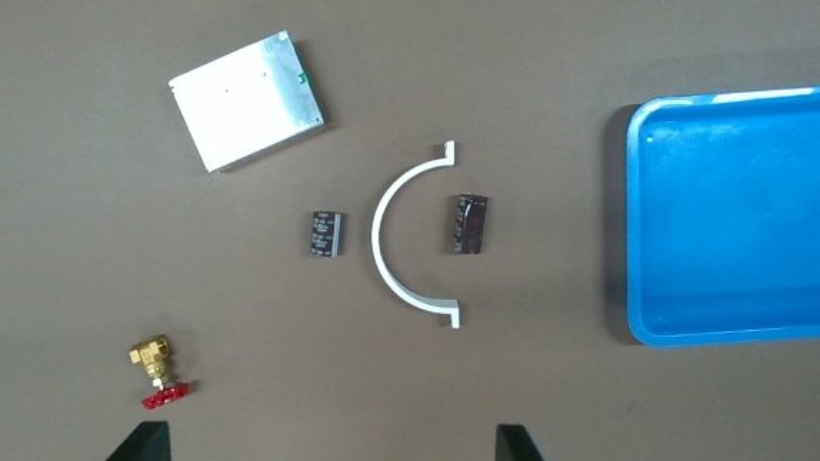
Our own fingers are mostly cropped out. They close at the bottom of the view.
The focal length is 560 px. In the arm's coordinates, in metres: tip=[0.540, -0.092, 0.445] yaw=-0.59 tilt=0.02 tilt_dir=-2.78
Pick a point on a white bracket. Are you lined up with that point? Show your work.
White bracket: pixel (430, 304)
Where the gripper would land: (362, 260)
Error right in the picture ≈ 0.072 m
Error up in the picture ≈ -0.047 m
Picture right, in the arm's axes = (cos(yaw), sin(yaw)) = (cos(-0.59), sin(-0.59)) = (0.831, -0.556)
Picture up, in the arm's axes = (-sin(yaw), cos(yaw)) = (0.556, 0.831)
Move = error right × picture right + error up × picture up = 0.072 × (0.831, -0.556) + (-0.047) × (0.556, 0.831) = (0.034, -0.079) m
Target = tip + move = (0.540, -0.092) + (0.034, -0.079) = (0.574, -0.171) m
Distance to move = √(0.034² + (-0.079)²) = 0.086 m
Lined up (within 0.02 m)? 0.086 ≥ 0.02, so no
